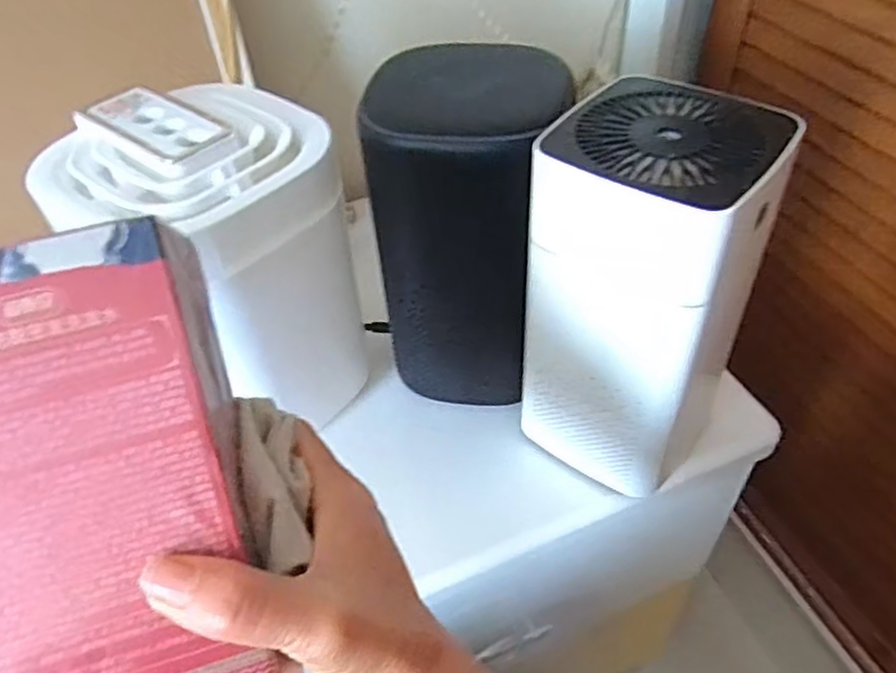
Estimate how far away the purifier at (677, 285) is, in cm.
38.1
